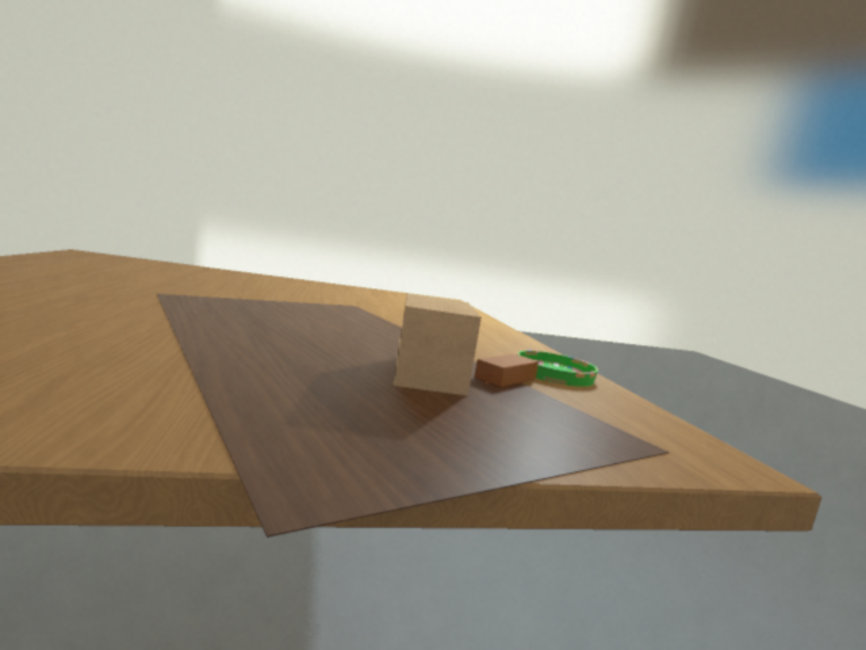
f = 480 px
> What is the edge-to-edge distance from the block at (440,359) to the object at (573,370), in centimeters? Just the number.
7.5
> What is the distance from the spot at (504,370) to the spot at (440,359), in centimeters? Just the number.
7.7
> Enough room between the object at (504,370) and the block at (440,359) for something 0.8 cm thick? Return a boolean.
True
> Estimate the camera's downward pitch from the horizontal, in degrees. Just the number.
10
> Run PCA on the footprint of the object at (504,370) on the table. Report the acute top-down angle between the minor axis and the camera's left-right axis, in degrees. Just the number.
40
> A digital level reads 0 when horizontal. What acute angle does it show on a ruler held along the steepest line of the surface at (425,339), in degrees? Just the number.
90
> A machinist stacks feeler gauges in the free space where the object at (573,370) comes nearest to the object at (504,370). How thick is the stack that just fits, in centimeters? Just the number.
0.8
